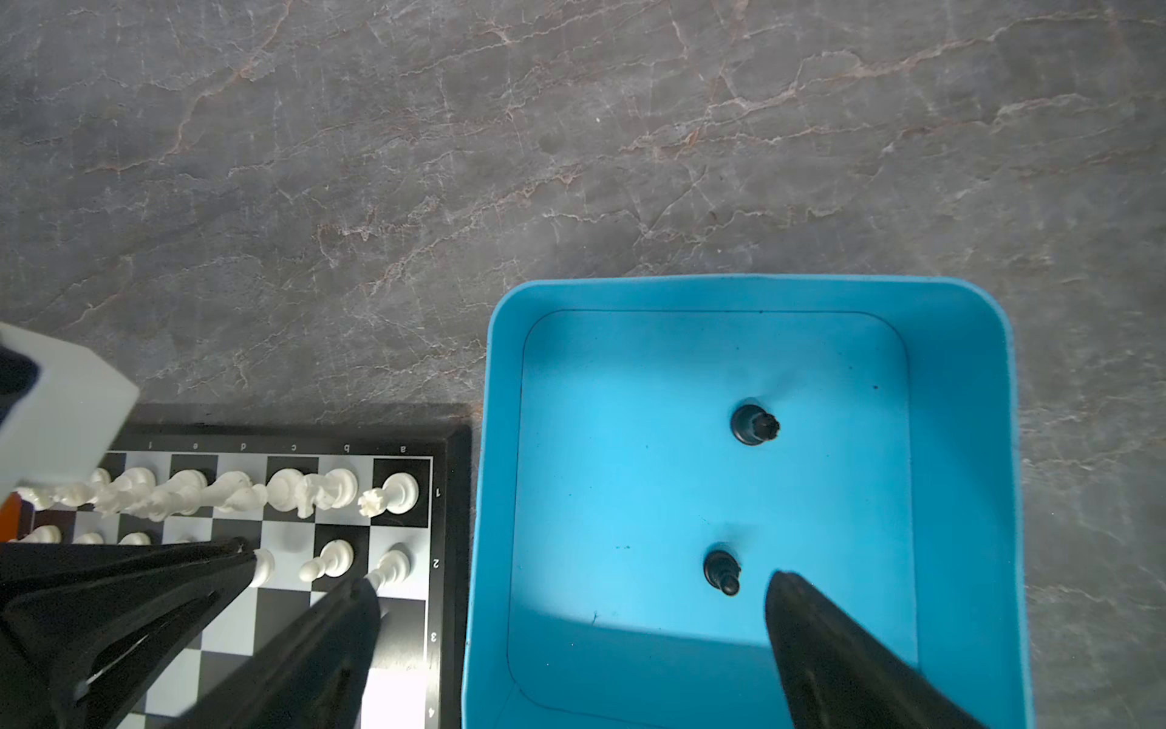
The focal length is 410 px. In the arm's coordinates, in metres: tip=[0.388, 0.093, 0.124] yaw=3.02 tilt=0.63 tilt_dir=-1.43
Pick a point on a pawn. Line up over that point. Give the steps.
Pawn: pixel (723, 571)
Spot straight below the gripper: (607, 502)
Gap right in the image ≈ 0.051 m
Gap up in the image ≈ -0.024 m
Image right, in the arm's axes = (cos(yaw), sin(yaw)) = (cos(3.02), sin(3.02)) = (-0.993, 0.121)
Image up, in the arm's axes = (-sin(yaw), cos(yaw)) = (-0.121, -0.993)
Move = gap right × image right + gap up × image up = 0.051 × (-0.993, 0.121) + (-0.024) × (-0.121, -0.993) = (-0.048, 0.030) m
New position = tip + move = (0.388, 0.093) + (-0.048, 0.030) = (0.340, 0.123) m
Distance to move = √((-0.048)² + 0.030²) = 0.057 m
Lined up before moving (within 0.02 m)? 0.057 ≥ 0.02, so no
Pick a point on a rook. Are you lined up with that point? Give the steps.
Rook: pixel (753, 424)
Spot straight below the gripper: (607, 502)
Gap right in the image ≈ 0.065 m
Gap up in the image ≈ 0.035 m
Image right, in the arm's axes = (cos(yaw), sin(yaw)) = (cos(3.02), sin(3.02)) = (-0.993, 0.121)
Image up, in the arm's axes = (-sin(yaw), cos(yaw)) = (-0.121, -0.993)
Move = gap right × image right + gap up × image up = 0.065 × (-0.993, 0.121) + 0.035 × (-0.121, -0.993) = (-0.069, -0.027) m
New position = tip + move = (0.388, 0.093) + (-0.069, -0.027) = (0.319, 0.066) m
Distance to move = √((-0.069)² + (-0.027)²) = 0.074 m
Lined up (within 0.02 m)? 0.074 ≥ 0.02, so no
